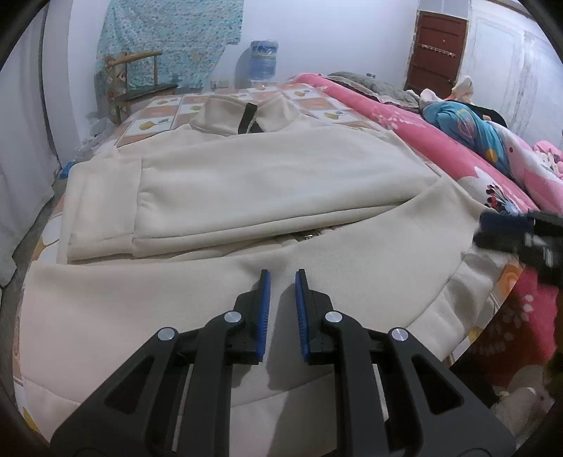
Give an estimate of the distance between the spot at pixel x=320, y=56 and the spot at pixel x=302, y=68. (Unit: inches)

9.6 in

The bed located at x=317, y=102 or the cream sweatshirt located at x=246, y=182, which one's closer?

The cream sweatshirt

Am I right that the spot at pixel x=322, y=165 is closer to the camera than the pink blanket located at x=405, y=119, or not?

Yes

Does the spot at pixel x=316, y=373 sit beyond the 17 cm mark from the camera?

No

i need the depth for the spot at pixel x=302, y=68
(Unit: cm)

176.5 cm

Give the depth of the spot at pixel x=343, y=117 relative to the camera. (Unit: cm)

46.1 cm

